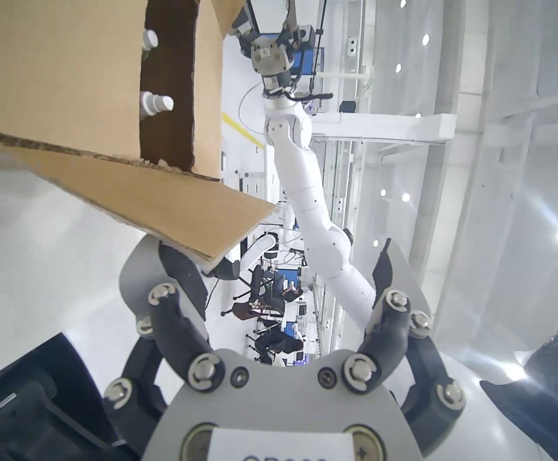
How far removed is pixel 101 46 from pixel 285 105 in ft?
1.074

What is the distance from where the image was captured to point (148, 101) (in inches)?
8.90

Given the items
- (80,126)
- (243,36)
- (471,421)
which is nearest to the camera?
(80,126)

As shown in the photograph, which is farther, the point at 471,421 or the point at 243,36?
the point at 243,36

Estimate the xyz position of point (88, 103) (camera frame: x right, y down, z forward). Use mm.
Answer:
(-134, -86, 131)

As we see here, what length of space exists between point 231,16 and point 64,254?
1.430 ft

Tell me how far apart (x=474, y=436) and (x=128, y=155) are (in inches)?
19.68

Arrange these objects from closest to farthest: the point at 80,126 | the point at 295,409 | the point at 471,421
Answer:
1. the point at 295,409
2. the point at 80,126
3. the point at 471,421

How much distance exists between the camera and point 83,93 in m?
0.126

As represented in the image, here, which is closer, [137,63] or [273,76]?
[137,63]

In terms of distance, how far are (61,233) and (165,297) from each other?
0.308m

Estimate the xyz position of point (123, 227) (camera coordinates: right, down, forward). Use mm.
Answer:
(-284, -5, 356)

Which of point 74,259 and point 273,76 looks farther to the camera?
point 273,76

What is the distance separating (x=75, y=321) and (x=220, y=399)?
1.185 ft

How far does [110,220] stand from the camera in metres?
0.330

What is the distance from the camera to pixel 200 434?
0.174ft

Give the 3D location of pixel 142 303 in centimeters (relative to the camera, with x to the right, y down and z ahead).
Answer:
(-5.1, 2.6, 7.3)

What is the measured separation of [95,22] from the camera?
0.404 ft

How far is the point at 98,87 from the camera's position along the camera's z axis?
13.7 cm

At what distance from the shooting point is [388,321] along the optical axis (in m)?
0.071

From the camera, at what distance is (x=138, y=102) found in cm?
17.8

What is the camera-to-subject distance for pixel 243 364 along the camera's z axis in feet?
0.211

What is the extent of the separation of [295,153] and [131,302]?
430mm
